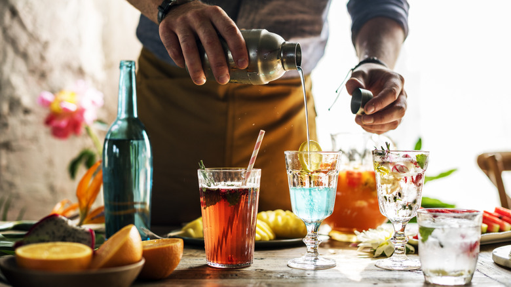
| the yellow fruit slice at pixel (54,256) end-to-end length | 8.6 cm |
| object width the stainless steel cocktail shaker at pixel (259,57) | 7.8 cm |
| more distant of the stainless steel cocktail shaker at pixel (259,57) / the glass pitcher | the glass pitcher |
